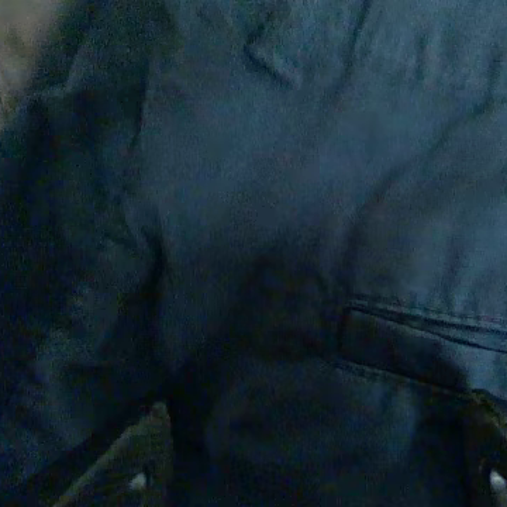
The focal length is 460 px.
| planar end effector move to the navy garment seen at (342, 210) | 1 cm to the right, 3 cm up |
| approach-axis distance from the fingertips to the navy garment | 4 cm |
